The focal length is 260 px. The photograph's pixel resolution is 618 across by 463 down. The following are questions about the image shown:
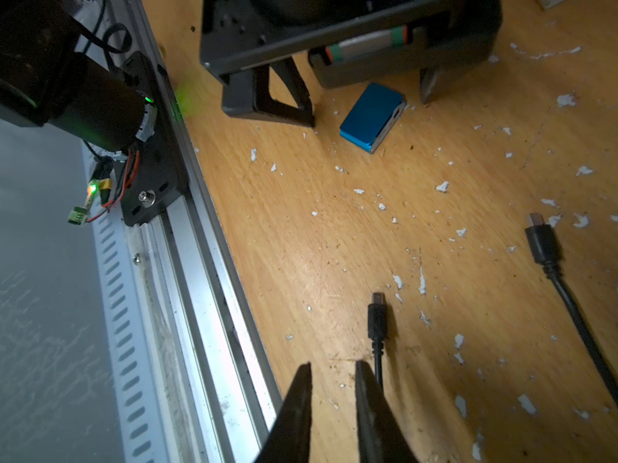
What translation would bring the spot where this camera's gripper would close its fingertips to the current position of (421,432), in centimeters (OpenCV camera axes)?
(5.3, 5.1, 4.0)

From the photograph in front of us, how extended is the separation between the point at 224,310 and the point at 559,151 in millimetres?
240

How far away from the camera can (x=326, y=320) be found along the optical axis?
170 mm

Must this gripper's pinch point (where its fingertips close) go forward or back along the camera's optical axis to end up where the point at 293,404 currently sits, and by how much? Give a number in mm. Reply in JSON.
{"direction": "back", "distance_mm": 22}

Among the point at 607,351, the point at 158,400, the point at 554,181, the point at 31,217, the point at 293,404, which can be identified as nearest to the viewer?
the point at 293,404

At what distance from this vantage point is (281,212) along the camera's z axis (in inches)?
8.01

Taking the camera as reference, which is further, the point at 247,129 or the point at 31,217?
the point at 31,217

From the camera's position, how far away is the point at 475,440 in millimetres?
125

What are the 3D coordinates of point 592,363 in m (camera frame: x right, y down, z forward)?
(0.133, 0.058, 0.113)

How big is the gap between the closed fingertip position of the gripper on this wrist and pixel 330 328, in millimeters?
74

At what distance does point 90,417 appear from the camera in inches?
8.99

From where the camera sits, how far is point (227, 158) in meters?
0.24

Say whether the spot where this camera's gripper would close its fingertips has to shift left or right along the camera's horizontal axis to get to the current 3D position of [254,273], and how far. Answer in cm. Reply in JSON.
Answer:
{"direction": "left", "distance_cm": 4.8}

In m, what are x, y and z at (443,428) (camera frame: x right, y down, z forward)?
(0.071, 0.096, 0.132)

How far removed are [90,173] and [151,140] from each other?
0.11m

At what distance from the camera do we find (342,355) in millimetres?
161

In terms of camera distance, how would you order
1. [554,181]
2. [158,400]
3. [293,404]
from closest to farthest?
[293,404] < [554,181] < [158,400]

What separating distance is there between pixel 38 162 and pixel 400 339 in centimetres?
49.6

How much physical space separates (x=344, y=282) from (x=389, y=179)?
71mm

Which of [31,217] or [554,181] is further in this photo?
[31,217]

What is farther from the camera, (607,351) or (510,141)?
(510,141)

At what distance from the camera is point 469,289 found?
139 mm

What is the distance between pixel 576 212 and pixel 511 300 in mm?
55

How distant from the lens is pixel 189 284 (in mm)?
223

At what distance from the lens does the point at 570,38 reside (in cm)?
14.4

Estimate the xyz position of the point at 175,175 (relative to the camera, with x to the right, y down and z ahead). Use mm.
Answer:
(-120, -48, 244)

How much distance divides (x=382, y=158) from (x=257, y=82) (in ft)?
0.30
